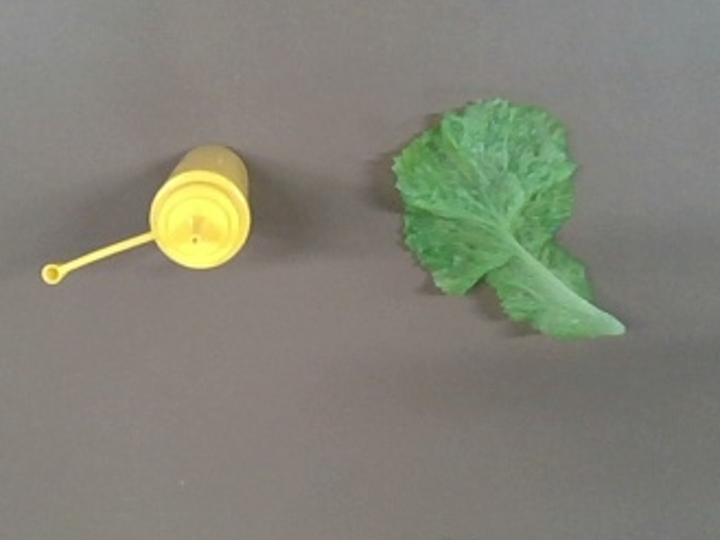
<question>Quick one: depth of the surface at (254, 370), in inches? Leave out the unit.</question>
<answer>22.2</answer>
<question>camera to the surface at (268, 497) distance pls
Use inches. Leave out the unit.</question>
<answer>23.1</answer>
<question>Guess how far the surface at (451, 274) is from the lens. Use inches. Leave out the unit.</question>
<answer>21.9</answer>
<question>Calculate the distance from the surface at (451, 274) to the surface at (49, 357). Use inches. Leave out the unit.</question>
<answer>10.7</answer>
